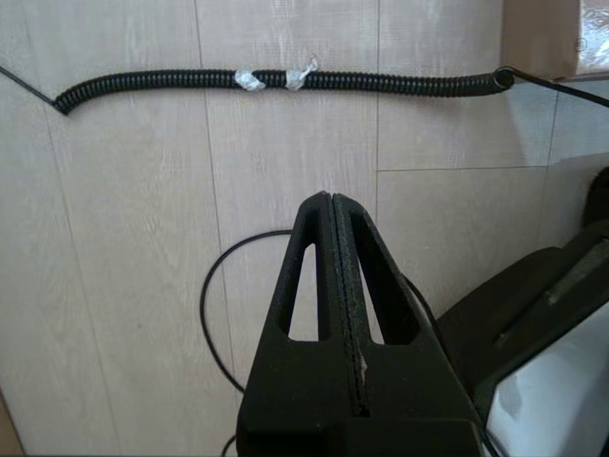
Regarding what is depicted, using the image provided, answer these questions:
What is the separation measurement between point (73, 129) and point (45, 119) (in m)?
0.036

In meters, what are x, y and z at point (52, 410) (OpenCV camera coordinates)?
(-0.419, 0.302, 0.723)

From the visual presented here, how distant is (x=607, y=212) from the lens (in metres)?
0.487

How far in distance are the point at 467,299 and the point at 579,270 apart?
234 mm

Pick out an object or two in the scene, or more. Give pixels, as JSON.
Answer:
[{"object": "coiled cable", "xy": [279, 80]}]

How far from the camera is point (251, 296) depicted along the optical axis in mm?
626

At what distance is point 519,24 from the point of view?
17.78 inches

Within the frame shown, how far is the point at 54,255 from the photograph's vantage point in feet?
2.010

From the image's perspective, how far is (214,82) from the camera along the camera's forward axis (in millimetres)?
505

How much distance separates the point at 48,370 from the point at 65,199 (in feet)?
0.984

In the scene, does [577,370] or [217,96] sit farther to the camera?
[217,96]

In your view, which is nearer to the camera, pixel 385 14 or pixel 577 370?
pixel 577 370

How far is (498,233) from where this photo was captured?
57.9 centimetres

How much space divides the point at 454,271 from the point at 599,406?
0.255 metres

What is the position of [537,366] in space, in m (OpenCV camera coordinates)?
(0.182, 0.108, 0.354)

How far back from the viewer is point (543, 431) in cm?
37.4

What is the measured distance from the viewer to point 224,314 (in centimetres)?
63.9
